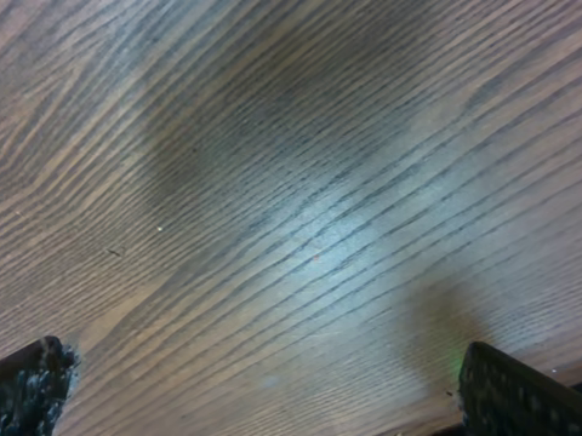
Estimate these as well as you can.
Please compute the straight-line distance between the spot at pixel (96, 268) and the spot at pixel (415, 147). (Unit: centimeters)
16.0 cm
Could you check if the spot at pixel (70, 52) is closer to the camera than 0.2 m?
Yes
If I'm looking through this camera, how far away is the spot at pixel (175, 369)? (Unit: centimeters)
23.1 cm
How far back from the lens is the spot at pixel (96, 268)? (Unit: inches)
7.5 in
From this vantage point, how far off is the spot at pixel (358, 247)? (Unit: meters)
0.191 m
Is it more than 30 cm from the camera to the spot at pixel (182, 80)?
No
